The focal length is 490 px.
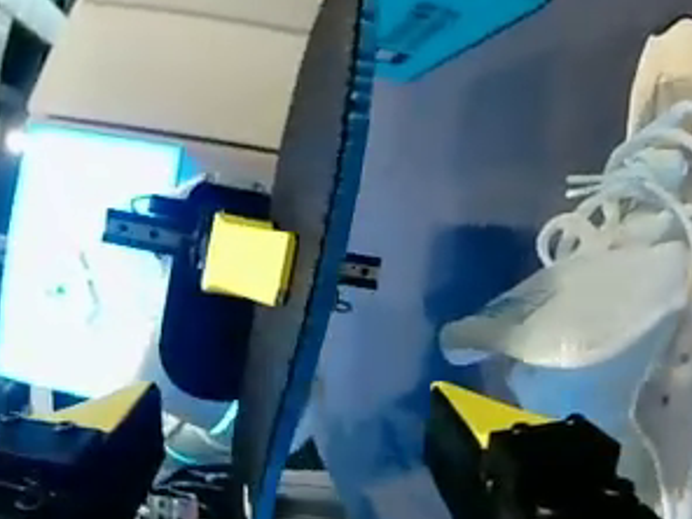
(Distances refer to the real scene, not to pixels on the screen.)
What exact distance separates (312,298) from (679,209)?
5.20 inches

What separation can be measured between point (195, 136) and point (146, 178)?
27.6 cm

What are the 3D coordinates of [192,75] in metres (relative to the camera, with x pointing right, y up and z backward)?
(-0.640, 0.771, -1.899)

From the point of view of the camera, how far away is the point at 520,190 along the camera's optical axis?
1.320 ft

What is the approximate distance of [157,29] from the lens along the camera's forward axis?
189.2cm

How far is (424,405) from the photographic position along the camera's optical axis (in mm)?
521

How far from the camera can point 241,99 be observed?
1947 millimetres

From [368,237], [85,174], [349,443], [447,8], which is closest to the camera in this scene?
[447,8]

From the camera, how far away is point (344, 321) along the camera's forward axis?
86.1cm

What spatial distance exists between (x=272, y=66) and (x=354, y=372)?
1645 millimetres

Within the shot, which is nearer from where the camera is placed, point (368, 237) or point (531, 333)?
point (531, 333)

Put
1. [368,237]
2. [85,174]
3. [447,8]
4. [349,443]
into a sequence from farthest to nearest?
[85,174] → [368,237] → [349,443] → [447,8]

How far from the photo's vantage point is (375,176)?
80.4 centimetres

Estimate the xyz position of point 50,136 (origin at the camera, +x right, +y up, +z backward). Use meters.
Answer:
(-1.112, 0.446, -1.574)

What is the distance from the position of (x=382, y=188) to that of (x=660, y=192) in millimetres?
623

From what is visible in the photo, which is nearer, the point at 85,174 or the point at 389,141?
the point at 389,141

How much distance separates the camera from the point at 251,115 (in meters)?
1.947

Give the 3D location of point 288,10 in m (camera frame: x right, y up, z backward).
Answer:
(-0.248, 1.142, -2.048)

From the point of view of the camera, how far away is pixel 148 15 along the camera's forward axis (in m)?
1.891

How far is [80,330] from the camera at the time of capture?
1.690m

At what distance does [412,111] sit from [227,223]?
1.863 ft

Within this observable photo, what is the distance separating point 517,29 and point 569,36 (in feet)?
0.284

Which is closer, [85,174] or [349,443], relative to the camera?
[349,443]
